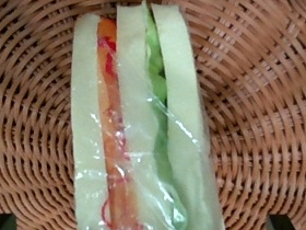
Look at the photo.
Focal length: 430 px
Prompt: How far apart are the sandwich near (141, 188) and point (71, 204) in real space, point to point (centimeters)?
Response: 10.2 centimeters

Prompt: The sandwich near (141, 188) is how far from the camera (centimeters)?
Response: 15.4 centimeters

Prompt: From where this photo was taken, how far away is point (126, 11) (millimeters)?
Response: 174 millimeters

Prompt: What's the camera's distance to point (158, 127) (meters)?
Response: 0.160 meters

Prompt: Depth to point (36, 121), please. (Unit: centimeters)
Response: 22.5 centimeters

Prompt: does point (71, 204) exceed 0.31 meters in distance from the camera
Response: no

